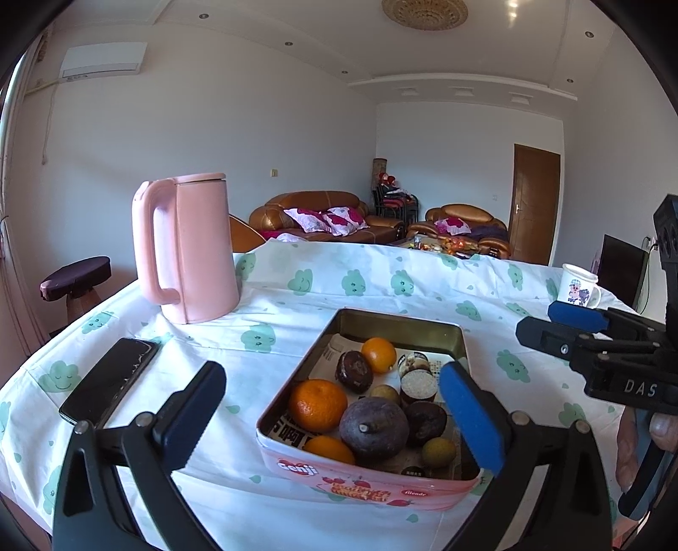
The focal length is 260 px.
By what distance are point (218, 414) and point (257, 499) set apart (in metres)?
0.089

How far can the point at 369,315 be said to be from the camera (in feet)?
0.996

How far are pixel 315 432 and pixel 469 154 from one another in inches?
184.88

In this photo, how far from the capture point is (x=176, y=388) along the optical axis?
0.216 metres

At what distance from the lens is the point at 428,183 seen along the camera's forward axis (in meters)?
4.052

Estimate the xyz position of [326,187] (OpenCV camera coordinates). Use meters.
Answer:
(-0.071, -1.495, 3.563)

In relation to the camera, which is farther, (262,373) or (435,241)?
(435,241)

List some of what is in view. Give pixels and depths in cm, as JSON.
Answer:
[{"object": "fruit-filled tin", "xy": [365, 492], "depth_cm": 12.6}]

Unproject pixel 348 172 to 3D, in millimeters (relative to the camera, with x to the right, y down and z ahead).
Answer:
(262, -1888, 3870)

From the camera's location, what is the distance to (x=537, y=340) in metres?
0.113

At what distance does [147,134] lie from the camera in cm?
148.5

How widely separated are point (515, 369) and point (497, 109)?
15.914 feet

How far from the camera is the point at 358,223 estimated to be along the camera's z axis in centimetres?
315.6

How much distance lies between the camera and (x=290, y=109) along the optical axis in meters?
2.638

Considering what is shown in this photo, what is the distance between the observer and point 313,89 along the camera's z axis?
2789mm

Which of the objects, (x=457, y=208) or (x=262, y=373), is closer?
(x=262, y=373)

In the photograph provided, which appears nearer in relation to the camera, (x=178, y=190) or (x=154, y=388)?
(x=154, y=388)

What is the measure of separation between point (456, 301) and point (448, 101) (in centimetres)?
475.9
